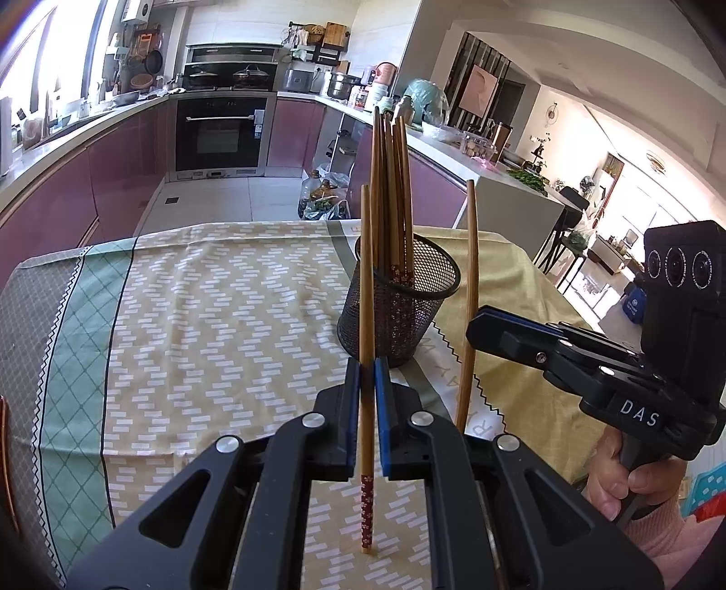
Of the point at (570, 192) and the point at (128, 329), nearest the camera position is the point at (128, 329).
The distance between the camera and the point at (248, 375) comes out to 8.3 inches.
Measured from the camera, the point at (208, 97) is 59.7 inches away.
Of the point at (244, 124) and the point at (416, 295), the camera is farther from the point at (244, 124).
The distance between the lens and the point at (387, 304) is 8.1 inches.
